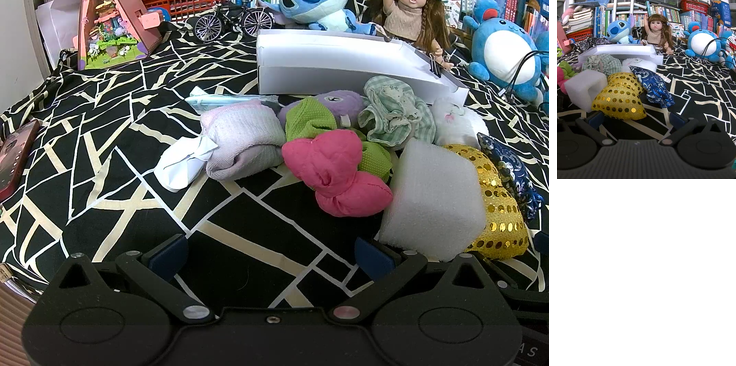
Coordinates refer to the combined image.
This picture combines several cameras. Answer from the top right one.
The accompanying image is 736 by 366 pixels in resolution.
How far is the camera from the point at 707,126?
0.245ft

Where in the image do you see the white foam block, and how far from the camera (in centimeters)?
[585,88], 12.8 centimeters

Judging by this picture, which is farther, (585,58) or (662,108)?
(585,58)

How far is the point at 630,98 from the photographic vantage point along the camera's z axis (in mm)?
140

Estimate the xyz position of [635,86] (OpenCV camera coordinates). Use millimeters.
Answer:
(-19, -5, 167)

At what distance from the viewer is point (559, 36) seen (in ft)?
1.31

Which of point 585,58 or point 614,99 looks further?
point 585,58

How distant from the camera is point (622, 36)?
49.7 cm

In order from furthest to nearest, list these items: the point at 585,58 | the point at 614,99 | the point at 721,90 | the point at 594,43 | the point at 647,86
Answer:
the point at 594,43 → the point at 585,58 → the point at 721,90 → the point at 647,86 → the point at 614,99

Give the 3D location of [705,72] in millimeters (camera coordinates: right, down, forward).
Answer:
(226, -62, 342)

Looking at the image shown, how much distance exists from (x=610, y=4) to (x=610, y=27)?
23.2cm

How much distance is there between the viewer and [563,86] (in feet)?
0.50

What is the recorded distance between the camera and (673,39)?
0.60 meters

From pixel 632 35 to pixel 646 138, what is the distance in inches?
24.76

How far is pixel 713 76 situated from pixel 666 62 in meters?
0.19

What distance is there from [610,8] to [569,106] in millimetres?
666

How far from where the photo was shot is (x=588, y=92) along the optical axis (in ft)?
0.43

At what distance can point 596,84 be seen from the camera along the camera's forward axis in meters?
0.14
